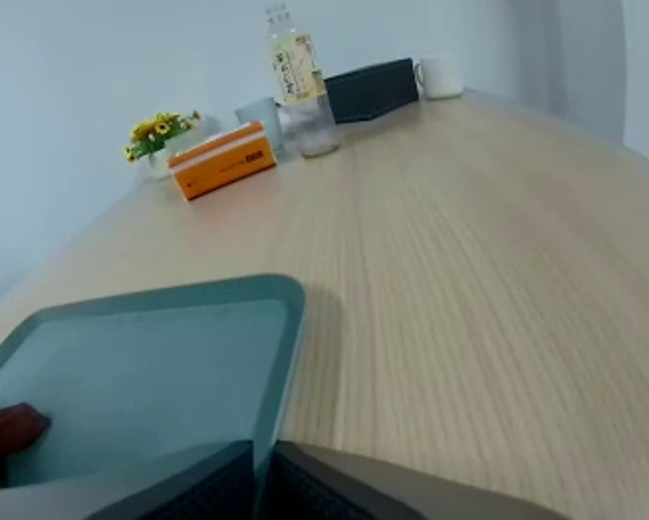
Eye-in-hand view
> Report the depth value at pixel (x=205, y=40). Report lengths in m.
Pixel (x=205, y=40) sits about 0.702 m away.
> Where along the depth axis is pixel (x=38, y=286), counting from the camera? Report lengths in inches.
Its depth is about 14.6 in.
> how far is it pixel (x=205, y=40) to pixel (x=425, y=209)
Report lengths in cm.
approx 83.1 cm
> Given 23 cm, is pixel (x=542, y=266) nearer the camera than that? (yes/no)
Yes
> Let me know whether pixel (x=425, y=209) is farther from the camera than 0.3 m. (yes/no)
No
